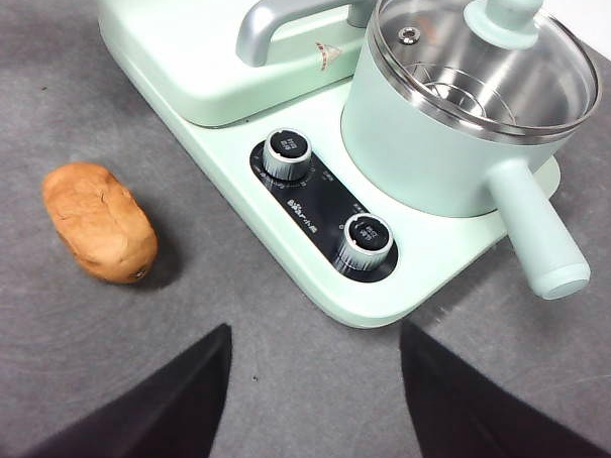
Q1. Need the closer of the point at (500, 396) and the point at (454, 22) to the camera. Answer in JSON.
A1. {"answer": "point at (500, 396)"}

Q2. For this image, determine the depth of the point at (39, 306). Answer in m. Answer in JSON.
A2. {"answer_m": 0.301}

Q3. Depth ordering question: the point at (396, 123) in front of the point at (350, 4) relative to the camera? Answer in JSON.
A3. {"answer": true}

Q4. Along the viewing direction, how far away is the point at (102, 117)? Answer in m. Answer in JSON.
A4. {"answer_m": 0.398}

